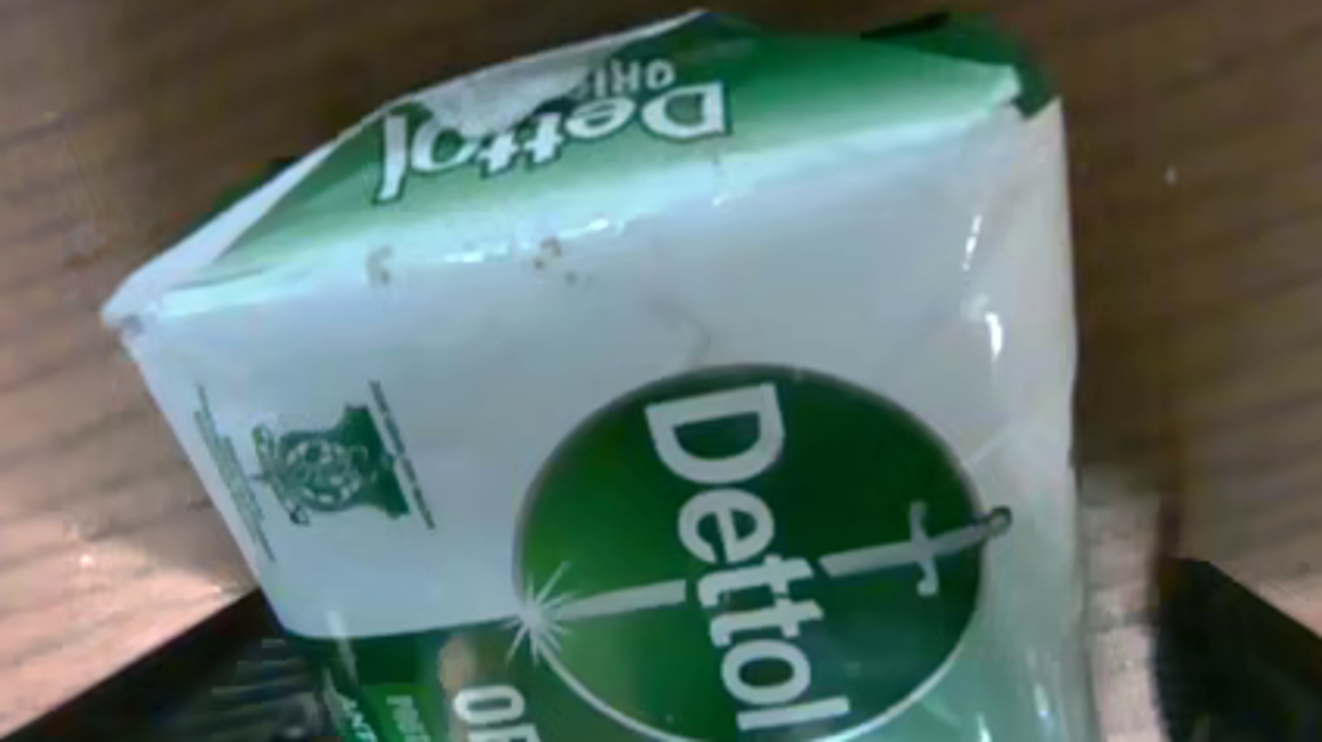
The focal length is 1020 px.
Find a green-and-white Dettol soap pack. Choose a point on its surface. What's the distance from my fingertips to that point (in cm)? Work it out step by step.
Where the fingertips would meet: pixel (749, 641), depth ≈ 9.5 cm
Green-and-white Dettol soap pack: pixel (606, 356), depth ≈ 5.3 cm
Ahead = object depth - fingertip depth = 5.3 - 9.5 = -4.2 cm
Right of the fingertips ≈ -0.7 cm
Down from the fingertips ≈ -3.0 cm
Distance = √(ahead² + right² + down²) = √((-4.2)² + (-0.7)² + (-3.0)²) = 5.2 cm
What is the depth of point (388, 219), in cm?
5.4
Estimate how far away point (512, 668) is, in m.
0.062
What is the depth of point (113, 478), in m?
0.091
